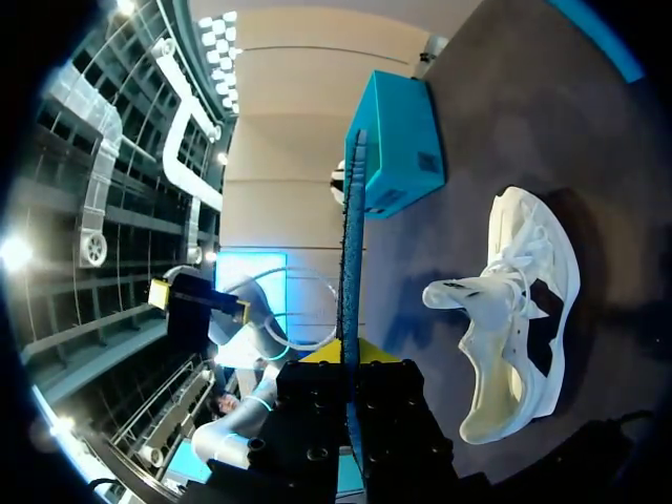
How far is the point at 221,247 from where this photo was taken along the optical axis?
1.859 m

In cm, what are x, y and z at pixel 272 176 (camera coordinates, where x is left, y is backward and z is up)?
(74.3, -190.5, 77.2)

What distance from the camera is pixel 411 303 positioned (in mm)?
548

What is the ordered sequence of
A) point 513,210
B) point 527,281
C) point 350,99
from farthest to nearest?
point 350,99
point 513,210
point 527,281

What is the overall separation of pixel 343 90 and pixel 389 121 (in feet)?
6.380

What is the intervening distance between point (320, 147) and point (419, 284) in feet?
6.365

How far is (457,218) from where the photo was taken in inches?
14.60

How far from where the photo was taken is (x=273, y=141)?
1892mm

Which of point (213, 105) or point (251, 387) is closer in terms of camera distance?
point (251, 387)

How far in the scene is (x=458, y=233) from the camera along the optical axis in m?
0.370

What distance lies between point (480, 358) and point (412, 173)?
1.081 feet

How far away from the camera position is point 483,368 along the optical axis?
7.37 inches

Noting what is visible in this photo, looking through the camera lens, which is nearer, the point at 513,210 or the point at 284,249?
the point at 513,210

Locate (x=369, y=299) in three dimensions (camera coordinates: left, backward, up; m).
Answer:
(-0.076, -0.910, -0.172)

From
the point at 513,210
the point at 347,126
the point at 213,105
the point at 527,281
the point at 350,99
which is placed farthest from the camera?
the point at 213,105

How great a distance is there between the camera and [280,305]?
70.47 inches

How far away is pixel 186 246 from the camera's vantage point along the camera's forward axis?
164.46 inches

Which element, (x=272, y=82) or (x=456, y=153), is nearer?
(x=456, y=153)

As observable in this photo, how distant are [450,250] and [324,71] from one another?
6.757ft

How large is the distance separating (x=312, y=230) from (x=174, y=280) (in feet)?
5.889

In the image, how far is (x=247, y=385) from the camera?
209.5 centimetres

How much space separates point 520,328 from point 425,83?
0.578 metres

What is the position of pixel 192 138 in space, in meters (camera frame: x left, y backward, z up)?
(3.951, -3.857, 3.006)
